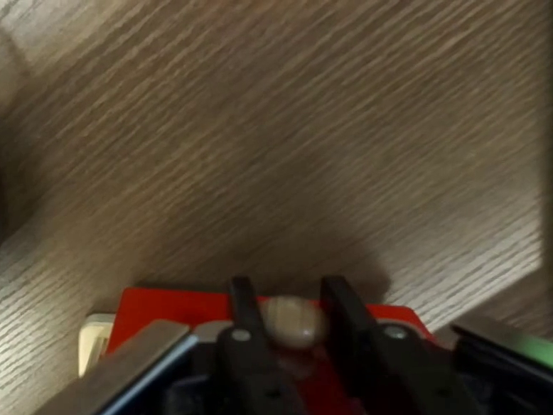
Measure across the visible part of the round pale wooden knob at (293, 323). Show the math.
Real size ≈ 1.8 cm
Opposite edges: (293, 295), (293, 349)
Size in the image = 349 − 295 = 54 px
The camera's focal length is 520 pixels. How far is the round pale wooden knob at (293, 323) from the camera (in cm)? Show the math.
Distance = focal length × real size / size in the image = 520 × 1.8 / 54 = 17.3 cm
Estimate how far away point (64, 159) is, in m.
0.196
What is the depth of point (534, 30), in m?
0.172
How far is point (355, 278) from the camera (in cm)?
21.3
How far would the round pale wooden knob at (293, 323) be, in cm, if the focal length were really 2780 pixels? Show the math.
Distance = focal length × real size / size in the image = 2780 × 1.8 / 54 = 92.7 cm
